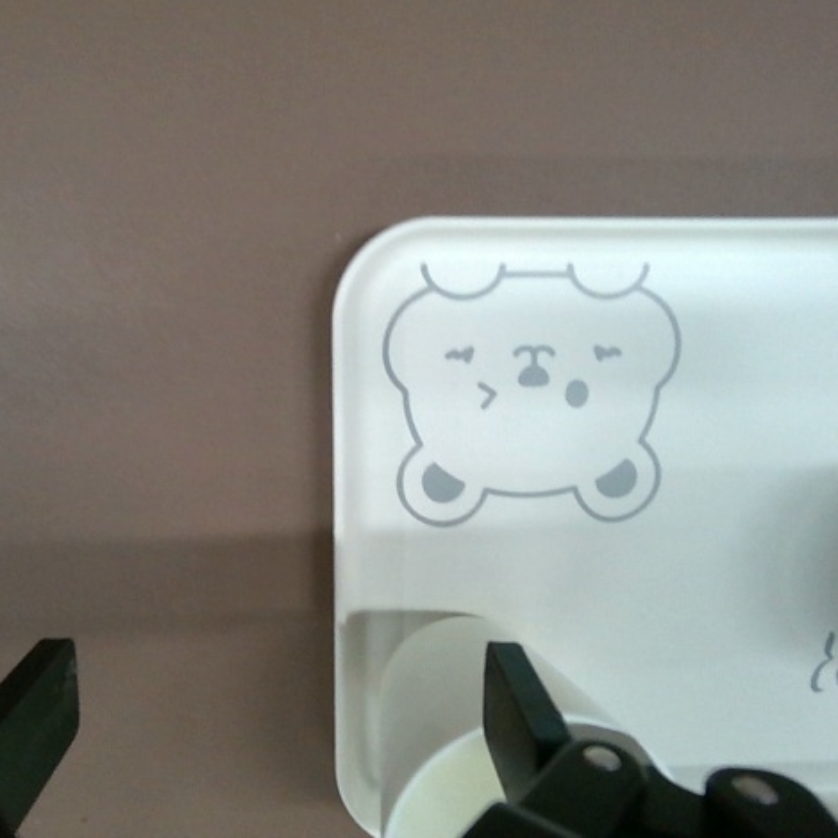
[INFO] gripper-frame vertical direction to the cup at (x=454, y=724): Down
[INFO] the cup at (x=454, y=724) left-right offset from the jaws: Right 5 cm
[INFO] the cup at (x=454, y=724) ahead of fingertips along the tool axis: 2 cm
